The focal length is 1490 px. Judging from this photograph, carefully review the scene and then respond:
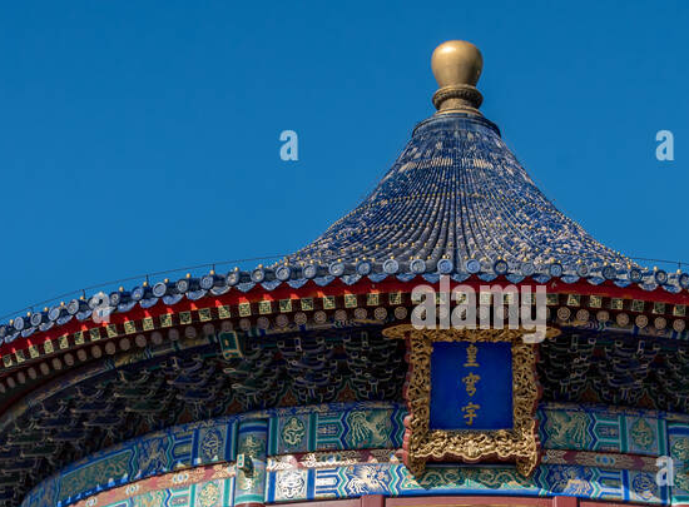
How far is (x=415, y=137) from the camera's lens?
21497 mm

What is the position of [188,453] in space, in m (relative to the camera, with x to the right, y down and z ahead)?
(-1.57, 2.03, 15.16)

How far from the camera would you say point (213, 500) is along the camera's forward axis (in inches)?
580

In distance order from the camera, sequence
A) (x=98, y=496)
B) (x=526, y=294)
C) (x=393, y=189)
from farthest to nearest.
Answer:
(x=393, y=189) → (x=98, y=496) → (x=526, y=294)

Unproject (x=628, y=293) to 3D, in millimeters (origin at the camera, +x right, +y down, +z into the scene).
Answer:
(2581, 358, 13428)

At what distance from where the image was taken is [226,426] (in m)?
15.1

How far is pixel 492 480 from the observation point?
14095mm

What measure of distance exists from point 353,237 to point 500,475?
17.4ft

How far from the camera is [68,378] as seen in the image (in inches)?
612

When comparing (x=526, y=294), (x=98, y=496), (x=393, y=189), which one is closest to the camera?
(x=526, y=294)

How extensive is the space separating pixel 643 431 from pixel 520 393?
138 cm

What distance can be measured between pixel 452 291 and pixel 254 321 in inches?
75.7

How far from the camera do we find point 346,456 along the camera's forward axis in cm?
1445

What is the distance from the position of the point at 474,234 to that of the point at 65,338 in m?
6.04

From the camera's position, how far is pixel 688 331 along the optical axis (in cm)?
1390

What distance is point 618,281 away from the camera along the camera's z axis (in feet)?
44.1

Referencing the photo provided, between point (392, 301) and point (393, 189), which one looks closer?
point (392, 301)

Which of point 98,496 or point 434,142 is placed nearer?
point 98,496

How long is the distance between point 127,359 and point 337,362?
6.86ft

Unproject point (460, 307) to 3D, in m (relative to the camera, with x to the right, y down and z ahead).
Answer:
(1.06, 0.49, 13.60)

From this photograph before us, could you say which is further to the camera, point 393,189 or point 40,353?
point 393,189

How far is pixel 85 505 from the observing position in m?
15.9

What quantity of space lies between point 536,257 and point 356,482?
15.4ft
